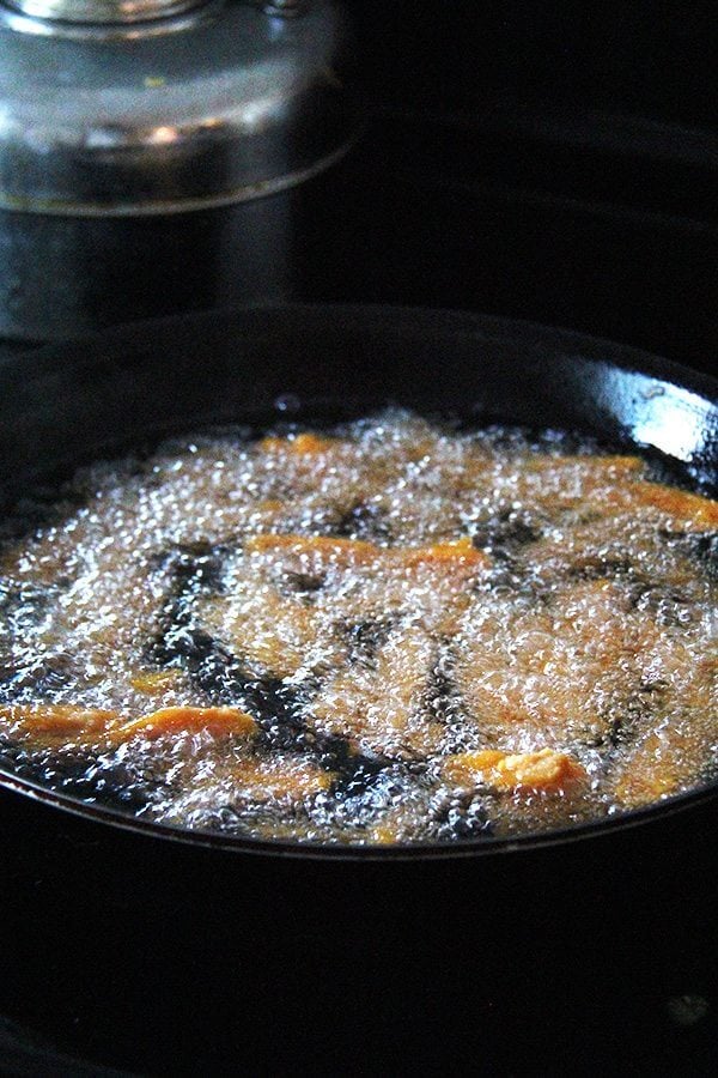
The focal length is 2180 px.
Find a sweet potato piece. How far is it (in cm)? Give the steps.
Location: (513, 770)
Edges: (443, 769), (584, 771)
Size in pixels = sqrt((584 - 443)**2 + (771 - 769)**2) = 141 px
True size ~ 5.5 cm
Distance = focal length * true size / size in pixels = 2180 * 5.5 / 141 = 85.0 cm
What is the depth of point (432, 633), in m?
0.948
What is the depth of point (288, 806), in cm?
84.3
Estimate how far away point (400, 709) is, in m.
0.899
